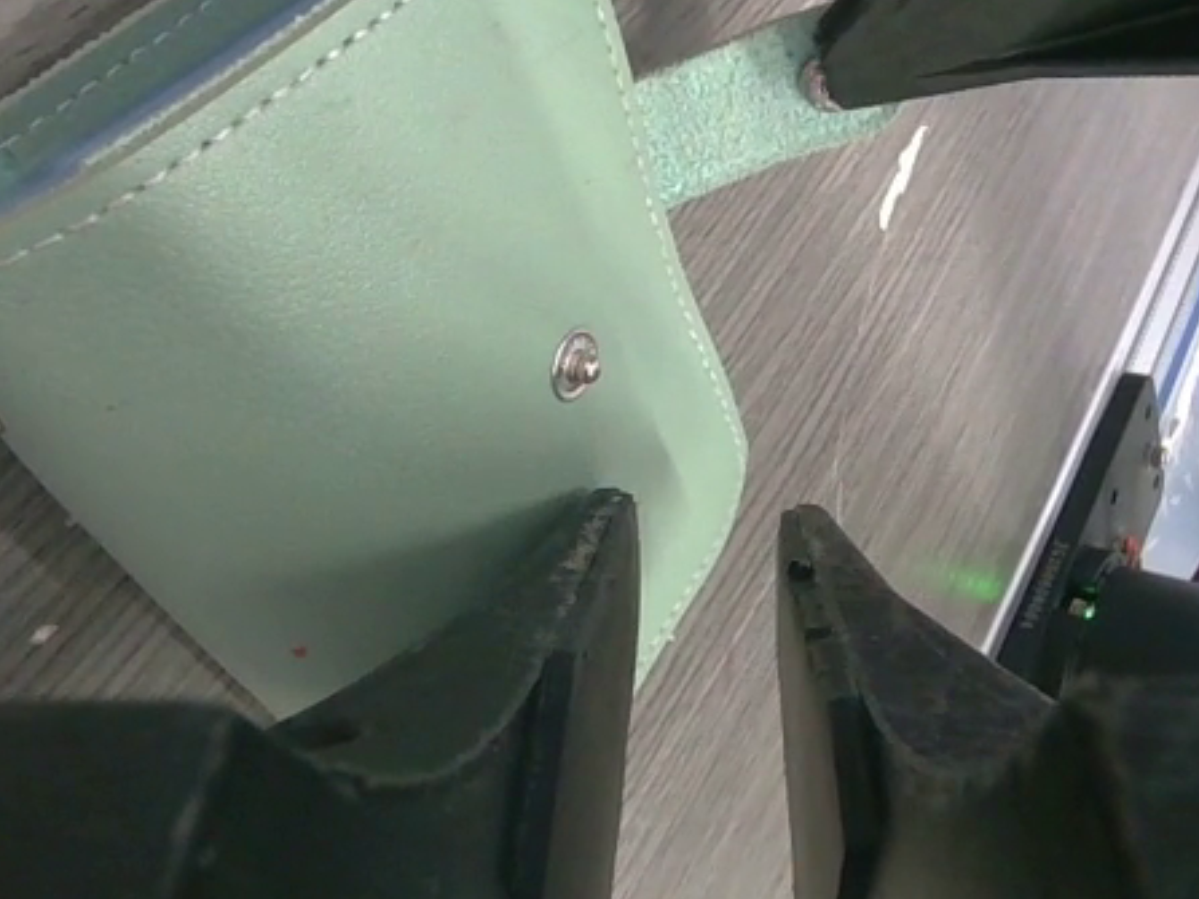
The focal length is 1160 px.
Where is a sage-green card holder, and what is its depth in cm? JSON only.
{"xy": [280, 261], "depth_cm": 9.9}
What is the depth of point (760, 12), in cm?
20.0
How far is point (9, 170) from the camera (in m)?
0.103
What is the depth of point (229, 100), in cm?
9.2
